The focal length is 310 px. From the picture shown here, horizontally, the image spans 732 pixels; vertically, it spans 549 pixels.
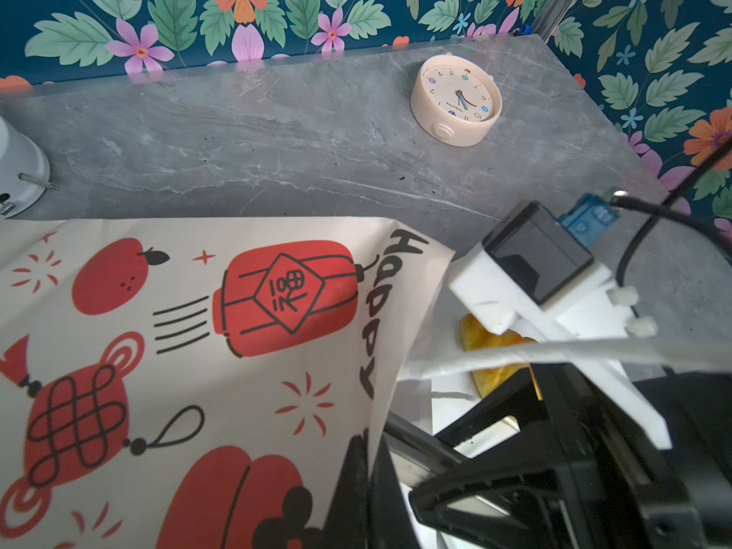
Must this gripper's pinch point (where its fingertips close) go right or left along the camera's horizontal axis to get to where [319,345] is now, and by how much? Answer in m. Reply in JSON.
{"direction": "left", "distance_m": 0.024}

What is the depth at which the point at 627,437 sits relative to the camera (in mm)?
106

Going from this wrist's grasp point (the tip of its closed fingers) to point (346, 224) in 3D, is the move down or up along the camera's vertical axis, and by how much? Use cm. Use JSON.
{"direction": "up", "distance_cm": 7.9}

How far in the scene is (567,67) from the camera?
24.97 inches

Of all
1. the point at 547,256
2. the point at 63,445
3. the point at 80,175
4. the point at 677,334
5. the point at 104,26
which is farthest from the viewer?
the point at 677,334

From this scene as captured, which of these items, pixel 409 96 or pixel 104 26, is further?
pixel 409 96

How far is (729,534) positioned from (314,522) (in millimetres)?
131

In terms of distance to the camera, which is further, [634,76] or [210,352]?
[634,76]

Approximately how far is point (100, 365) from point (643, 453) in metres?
0.24

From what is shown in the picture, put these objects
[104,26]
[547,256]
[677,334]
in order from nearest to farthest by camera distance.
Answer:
1. [547,256]
2. [104,26]
3. [677,334]

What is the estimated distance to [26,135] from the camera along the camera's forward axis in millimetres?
301

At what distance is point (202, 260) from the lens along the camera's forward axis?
0.621 feet

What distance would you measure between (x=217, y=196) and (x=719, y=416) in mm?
373

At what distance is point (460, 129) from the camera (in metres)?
0.41

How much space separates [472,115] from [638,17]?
396mm

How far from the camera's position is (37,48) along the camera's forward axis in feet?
1.05

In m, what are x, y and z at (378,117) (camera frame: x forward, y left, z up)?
(0.417, -0.017, 0.199)

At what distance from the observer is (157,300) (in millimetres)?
180

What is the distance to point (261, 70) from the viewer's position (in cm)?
40.2

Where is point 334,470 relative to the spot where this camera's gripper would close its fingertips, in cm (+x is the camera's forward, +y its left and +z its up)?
(2.2, 1.3, -1.8)

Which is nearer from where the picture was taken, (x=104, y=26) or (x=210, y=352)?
(x=210, y=352)

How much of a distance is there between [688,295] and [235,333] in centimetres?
58.3

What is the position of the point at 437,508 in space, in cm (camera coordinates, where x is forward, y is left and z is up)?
(14.2, -3.4, -10.3)

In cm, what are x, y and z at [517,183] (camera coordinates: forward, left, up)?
(43.1, -21.5, 12.0)

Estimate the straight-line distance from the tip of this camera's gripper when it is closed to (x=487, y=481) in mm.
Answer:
65

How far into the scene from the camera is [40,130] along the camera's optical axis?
30.6 centimetres

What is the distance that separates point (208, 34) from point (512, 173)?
43.1 centimetres
